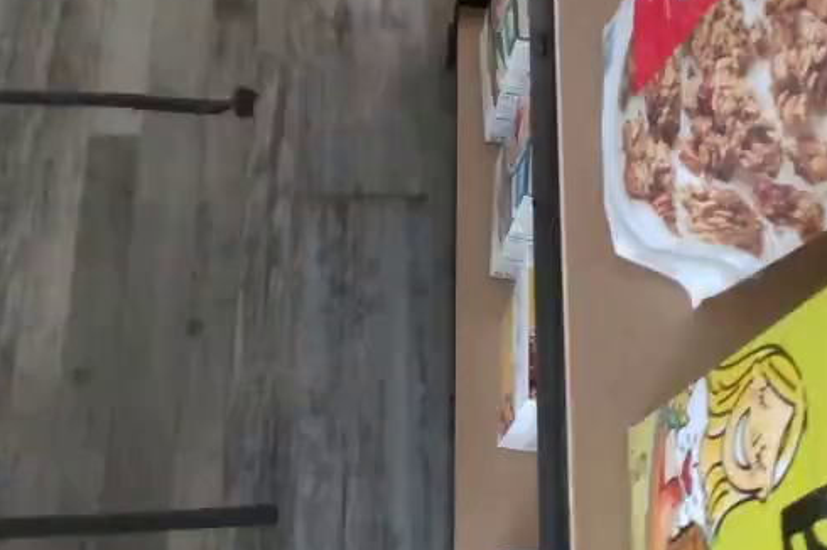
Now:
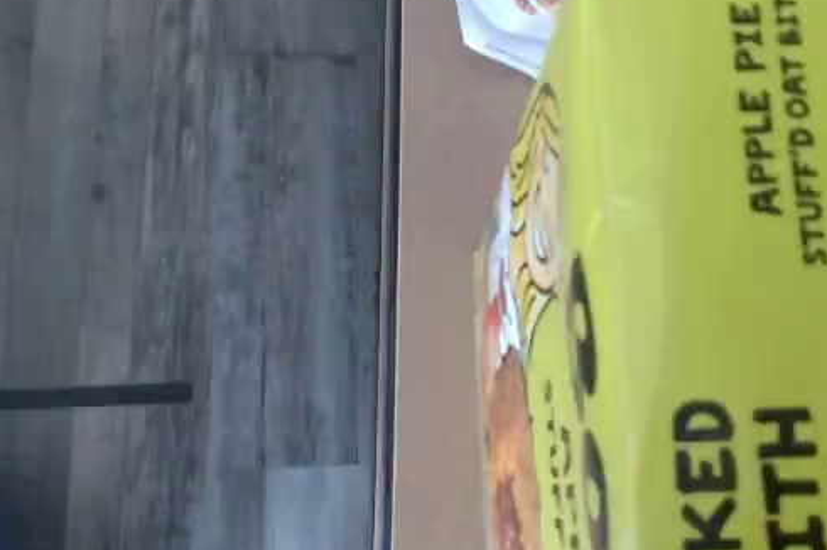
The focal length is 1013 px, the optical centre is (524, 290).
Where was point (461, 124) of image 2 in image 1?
[614, 316]
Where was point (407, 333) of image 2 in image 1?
[581, 490]
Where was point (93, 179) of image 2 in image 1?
[189, 315]
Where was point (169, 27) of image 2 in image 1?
[258, 175]
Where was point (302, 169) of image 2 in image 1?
[379, 301]
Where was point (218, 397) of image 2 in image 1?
[302, 519]
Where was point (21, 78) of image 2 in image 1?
[124, 223]
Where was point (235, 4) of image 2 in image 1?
[318, 152]
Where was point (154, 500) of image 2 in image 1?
out of view
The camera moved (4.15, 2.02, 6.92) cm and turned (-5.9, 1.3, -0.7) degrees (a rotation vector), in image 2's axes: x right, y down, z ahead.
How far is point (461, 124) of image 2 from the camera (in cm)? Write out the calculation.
Same point in image 1: (614, 316)
Lens distortion: small
Without the rotation = (614, 316) rotated by (5.9, -1.3, 0.7) degrees = (591, 213)
Shift in x = 591 − 461 = 130 px
Pixels from centre = 591 − 524 = 67 px
Depth = (focal length × move right − pixels from centre × move ahead) ÷ shift = (1013 × 4.15 − 67 × 6.92) ÷ 130 = (4203.95 − 463.64) ÷ 130 = 3740.31 ÷ 130 = 28.8 cm
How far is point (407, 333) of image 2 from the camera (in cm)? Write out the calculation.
Same point in image 1: (581, 490)
Lens distortion: small
Without the rotation = (581, 490) rotated by (5.9, -1.3, 0.7) degrees = (555, 384)
Shift in x = 555 − 407 = 148 px
Pixels from centre = 555 − 524 = 31 px
Depth = (focal length × move right − pixels from centre × move ahead) ÷ shift = (1013 × 4.15 − 31 × 6.92) ÷ 148 = (4203.95 − 214.52) ÷ 148 = 3989.43 ÷ 148 = 27.0 cm
